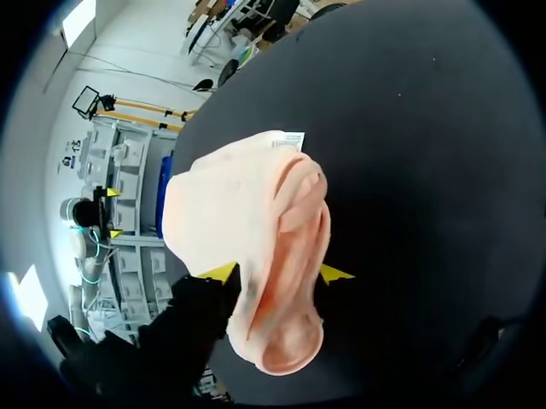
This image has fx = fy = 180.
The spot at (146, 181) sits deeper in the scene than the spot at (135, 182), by 32 cm.
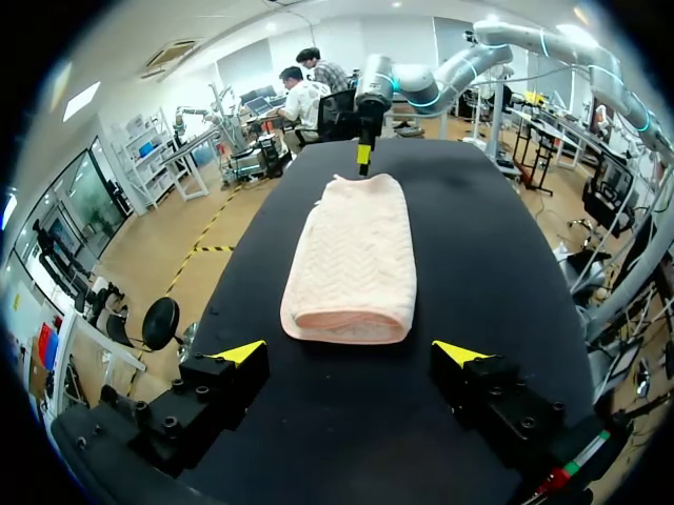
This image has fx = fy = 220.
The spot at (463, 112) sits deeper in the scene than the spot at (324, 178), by 260 cm.
